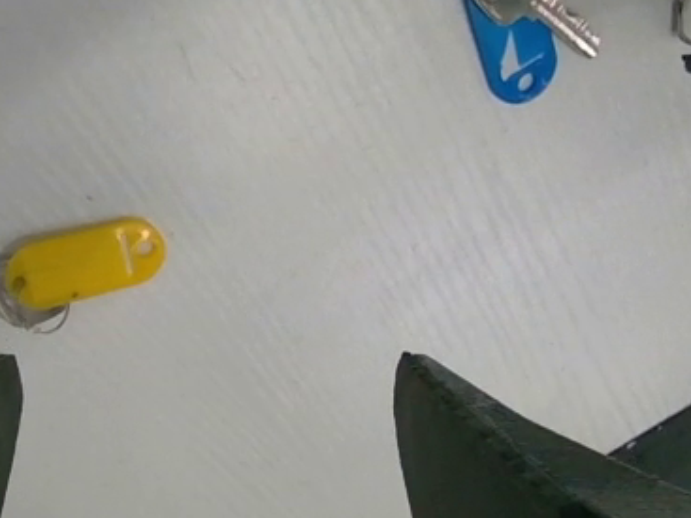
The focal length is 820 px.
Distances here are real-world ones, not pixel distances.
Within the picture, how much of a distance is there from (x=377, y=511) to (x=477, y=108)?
0.578ft

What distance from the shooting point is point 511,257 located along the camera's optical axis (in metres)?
0.30

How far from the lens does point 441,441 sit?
12.1 cm

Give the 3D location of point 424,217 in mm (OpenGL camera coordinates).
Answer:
(25, 14, -280)

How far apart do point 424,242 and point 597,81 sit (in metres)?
0.07

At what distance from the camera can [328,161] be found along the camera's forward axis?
0.26 metres

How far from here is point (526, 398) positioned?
13.50 inches

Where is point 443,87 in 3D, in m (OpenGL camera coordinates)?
(0.029, 0.052, -0.258)

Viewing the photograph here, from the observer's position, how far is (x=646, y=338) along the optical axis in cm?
34.8

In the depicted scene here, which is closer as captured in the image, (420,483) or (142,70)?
(420,483)

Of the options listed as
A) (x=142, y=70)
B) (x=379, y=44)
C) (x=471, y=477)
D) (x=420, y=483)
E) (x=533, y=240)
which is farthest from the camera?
(x=533, y=240)

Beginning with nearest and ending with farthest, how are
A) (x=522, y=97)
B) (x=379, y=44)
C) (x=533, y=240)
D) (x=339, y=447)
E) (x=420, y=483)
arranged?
(x=420, y=483) → (x=379, y=44) → (x=522, y=97) → (x=533, y=240) → (x=339, y=447)

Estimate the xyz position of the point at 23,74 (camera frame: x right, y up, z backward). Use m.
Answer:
(-0.087, 0.050, -0.210)

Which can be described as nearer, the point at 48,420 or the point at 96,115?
the point at 96,115

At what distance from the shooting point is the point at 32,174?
0.23m

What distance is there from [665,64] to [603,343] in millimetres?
112

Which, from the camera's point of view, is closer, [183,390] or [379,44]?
[379,44]

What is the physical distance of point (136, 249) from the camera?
24.4 cm

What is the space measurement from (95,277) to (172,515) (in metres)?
0.12

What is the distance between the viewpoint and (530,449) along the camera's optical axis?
0.10 m

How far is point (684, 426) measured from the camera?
39.0 centimetres

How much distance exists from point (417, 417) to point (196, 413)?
16.9 centimetres

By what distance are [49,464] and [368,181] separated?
14.9 centimetres
